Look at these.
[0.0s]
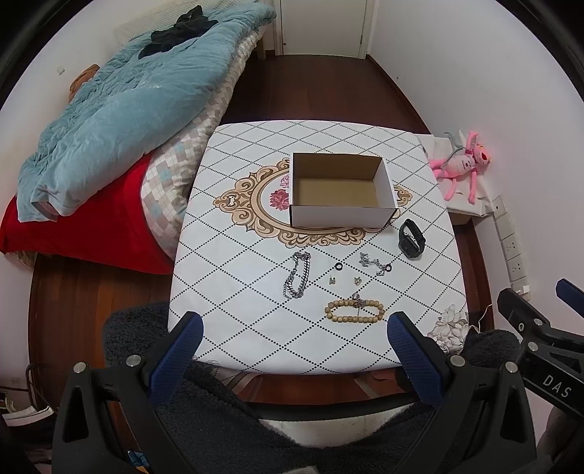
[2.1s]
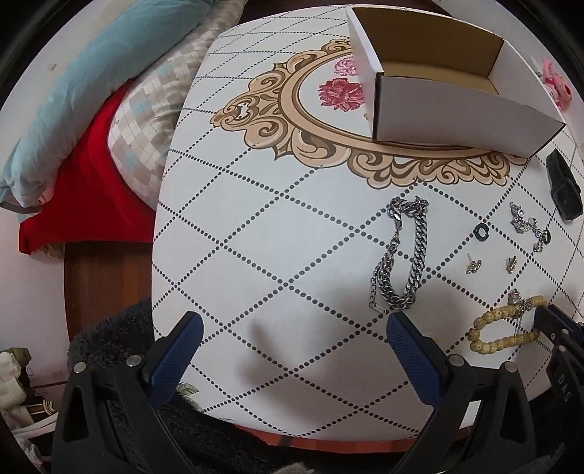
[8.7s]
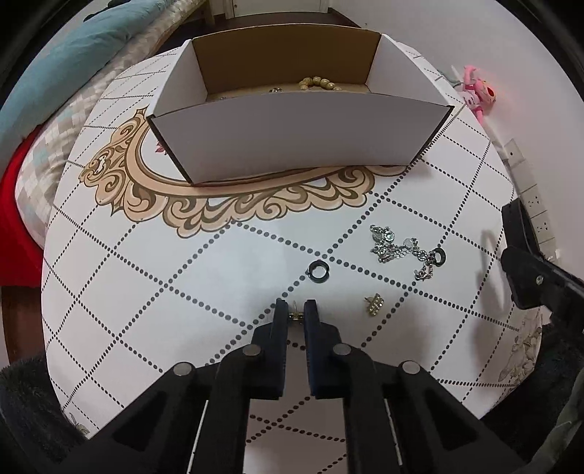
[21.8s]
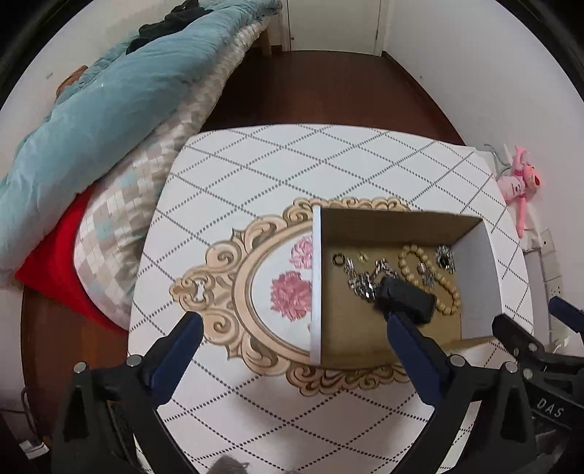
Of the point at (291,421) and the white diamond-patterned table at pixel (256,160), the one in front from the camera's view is the point at (291,421).
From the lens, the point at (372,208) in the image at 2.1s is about 14.8 cm away.
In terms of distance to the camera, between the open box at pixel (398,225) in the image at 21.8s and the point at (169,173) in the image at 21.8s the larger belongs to the point at (169,173) in the image at 21.8s.
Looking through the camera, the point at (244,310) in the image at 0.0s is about 34.3 cm away.
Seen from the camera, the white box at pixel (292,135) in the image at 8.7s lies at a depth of 11.6 cm.
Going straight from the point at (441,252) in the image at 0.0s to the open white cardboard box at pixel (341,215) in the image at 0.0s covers 22.4 cm.
